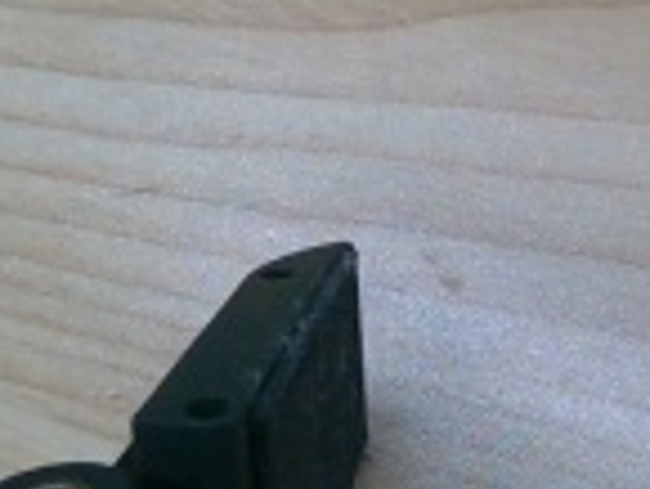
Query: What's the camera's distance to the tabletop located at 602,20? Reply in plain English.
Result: I'd say 13.2cm.
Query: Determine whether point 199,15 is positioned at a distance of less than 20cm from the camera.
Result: Yep.
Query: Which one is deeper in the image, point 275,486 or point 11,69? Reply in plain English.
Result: Point 11,69 lies farther out.
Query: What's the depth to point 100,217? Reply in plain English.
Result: About 13.0cm from the camera.
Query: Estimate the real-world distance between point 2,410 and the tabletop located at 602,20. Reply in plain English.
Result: approx 9.0cm
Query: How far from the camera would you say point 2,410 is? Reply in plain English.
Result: 11.8cm from the camera.
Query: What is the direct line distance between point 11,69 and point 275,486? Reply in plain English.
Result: Looks like 9.4cm.
